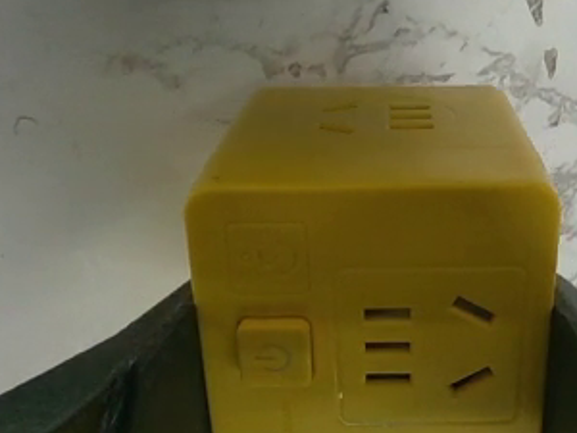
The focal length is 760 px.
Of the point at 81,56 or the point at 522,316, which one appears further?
the point at 81,56

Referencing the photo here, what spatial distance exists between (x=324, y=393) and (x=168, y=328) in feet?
0.10

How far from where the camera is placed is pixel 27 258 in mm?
168

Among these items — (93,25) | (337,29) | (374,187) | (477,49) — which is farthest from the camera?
(477,49)

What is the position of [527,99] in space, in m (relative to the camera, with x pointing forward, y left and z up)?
(0.219, -0.072, 0.035)

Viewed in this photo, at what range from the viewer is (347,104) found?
0.15 meters

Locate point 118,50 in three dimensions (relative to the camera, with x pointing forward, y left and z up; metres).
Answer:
(0.162, 0.035, 0.035)

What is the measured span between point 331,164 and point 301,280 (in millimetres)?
19

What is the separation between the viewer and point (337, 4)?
7.13 inches

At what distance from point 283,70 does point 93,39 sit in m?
0.04

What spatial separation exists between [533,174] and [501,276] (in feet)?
0.06

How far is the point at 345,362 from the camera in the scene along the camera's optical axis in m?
0.12

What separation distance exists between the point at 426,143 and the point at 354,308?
3.2cm

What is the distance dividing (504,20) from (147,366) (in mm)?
150

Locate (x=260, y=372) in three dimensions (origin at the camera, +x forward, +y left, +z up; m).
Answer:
(0.125, 0.004, -0.025)

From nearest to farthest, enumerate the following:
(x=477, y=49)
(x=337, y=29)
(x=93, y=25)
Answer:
1. (x=93, y=25)
2. (x=337, y=29)
3. (x=477, y=49)

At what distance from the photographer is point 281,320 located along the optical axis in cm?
12.2

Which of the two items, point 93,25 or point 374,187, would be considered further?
point 93,25

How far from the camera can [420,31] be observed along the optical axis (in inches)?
7.64

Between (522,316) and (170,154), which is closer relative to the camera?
(522,316)

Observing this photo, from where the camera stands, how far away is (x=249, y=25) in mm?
173

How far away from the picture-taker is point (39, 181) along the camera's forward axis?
0.537ft

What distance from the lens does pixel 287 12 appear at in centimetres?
17.6
